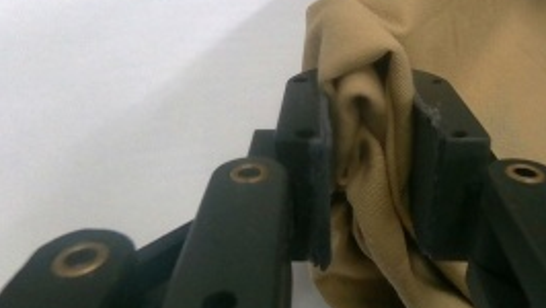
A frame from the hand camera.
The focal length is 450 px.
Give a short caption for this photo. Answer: Black gripper pinching tan fabric
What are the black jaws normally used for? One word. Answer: Gripping
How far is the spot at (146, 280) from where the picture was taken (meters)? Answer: 0.072
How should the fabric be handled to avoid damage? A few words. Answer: Grip firmly, lift without yanking
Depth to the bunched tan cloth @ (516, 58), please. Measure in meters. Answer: 0.170
